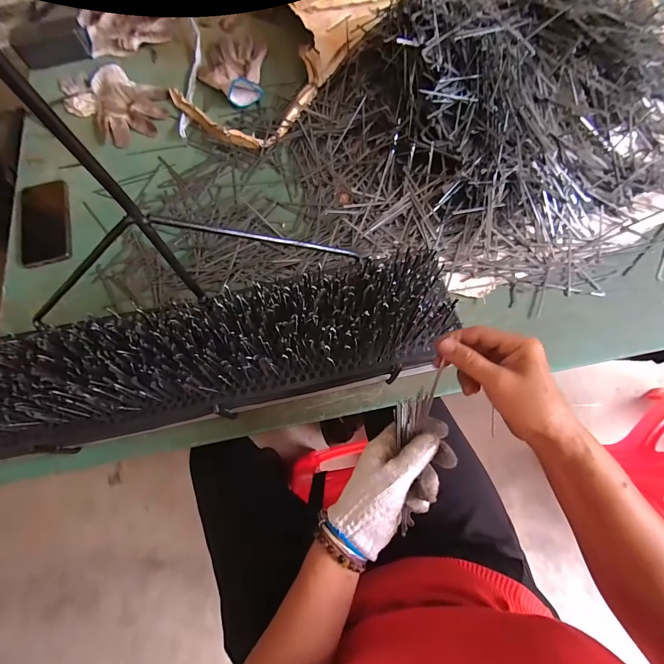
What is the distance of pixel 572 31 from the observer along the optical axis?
530 mm

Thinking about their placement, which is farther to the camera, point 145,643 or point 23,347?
point 145,643

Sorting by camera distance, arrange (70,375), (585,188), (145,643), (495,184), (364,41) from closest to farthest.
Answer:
(70,375), (495,184), (585,188), (364,41), (145,643)

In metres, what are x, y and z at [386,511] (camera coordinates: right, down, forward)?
(0.048, 0.159, 0.300)

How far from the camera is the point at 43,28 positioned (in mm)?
697

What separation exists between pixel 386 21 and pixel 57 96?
66.1 centimetres

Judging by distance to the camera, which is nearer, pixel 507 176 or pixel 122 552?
pixel 507 176

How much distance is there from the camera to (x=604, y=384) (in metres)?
1.065

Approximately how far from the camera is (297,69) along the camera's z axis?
69.1 cm

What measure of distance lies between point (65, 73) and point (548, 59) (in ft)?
3.033

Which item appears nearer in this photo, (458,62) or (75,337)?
(75,337)

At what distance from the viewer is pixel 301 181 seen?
59.2 cm

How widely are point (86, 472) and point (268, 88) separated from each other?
44.52 inches

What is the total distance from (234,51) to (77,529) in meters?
1.326

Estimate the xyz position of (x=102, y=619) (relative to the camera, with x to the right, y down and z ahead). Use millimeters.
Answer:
(-647, 809, 952)

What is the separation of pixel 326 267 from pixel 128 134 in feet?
1.596

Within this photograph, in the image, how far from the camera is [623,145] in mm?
597

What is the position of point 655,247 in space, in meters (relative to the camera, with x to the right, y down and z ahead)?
(0.519, -0.135, 0.543)

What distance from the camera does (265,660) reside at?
276mm

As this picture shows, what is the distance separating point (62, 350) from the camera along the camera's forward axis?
378 mm

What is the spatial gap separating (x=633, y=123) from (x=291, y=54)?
0.655 metres

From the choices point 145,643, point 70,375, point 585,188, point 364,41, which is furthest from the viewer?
point 145,643

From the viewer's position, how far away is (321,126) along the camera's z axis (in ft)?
2.033
